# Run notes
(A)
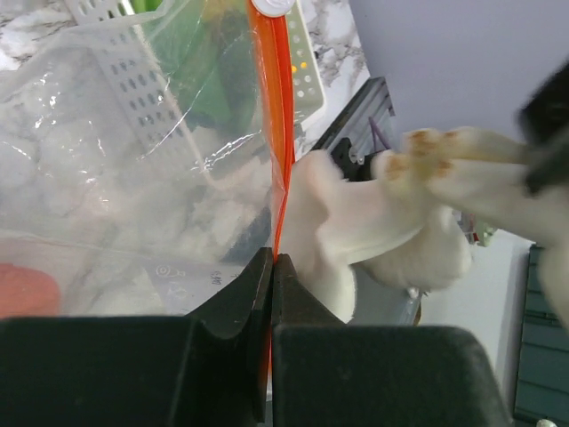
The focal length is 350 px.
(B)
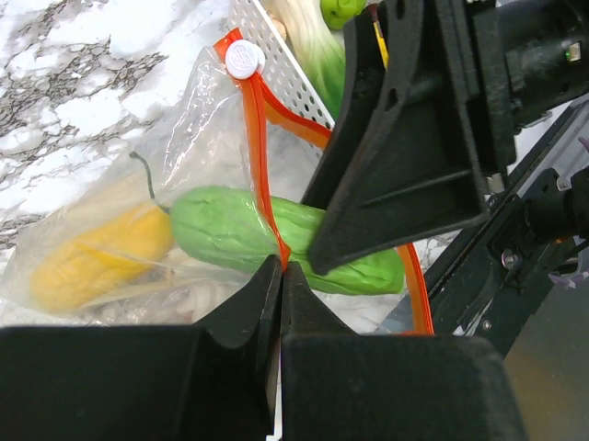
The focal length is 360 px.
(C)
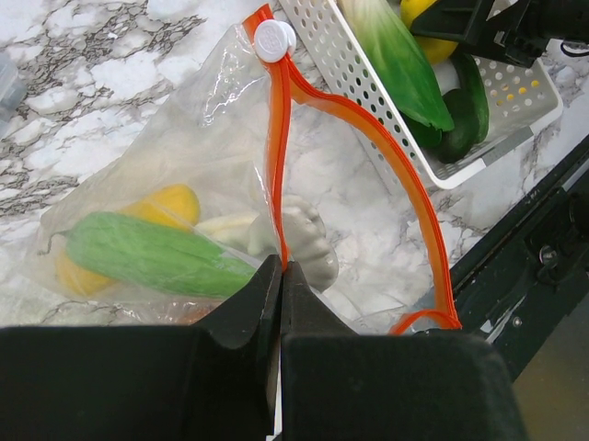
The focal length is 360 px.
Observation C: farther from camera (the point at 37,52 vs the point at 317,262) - the point at 37,52
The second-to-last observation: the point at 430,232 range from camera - 16 cm
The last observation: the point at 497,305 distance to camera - 43 cm
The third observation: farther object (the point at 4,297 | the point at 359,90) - the point at 359,90
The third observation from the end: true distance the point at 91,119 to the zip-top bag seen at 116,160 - 4 cm
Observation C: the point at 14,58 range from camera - 31 cm
